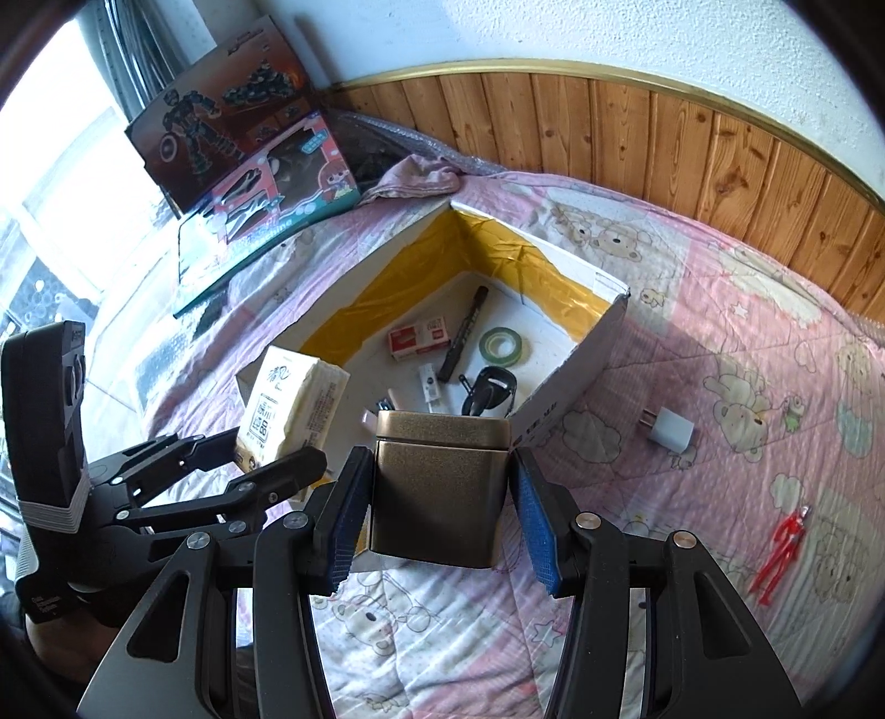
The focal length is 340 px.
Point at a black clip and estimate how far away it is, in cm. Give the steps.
Location: (490, 390)
Edge pixels: (466, 397), (516, 379)
Size in pixels = √((516 - 466)² + (397 - 379)²) = 53 px
Actual size ≈ 5.3 cm
Depth = focal length · actual size / size in pixels = 340 · 5.3 / 53 = 34.0 cm
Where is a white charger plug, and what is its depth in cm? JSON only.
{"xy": [670, 432], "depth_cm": 26.5}
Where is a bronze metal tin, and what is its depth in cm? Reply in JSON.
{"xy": [440, 487], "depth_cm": 10.7}
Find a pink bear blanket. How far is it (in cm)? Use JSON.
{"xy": [719, 354], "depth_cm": 29.8}
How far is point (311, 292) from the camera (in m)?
0.522
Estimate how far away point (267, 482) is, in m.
0.131
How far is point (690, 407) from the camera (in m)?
0.282
